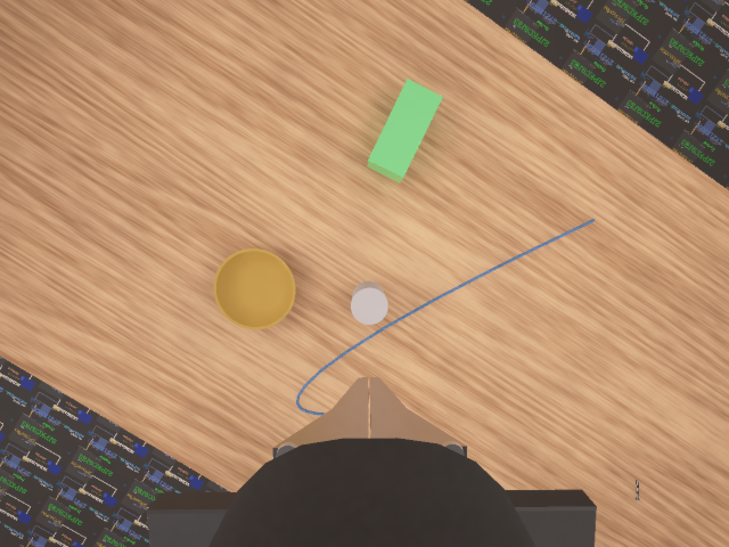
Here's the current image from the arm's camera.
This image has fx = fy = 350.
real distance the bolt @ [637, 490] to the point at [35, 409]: 175 centimeters
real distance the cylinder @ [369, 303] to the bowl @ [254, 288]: 14 centimeters
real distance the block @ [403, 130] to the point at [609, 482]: 48 centimeters
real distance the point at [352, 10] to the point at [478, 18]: 13 centimeters
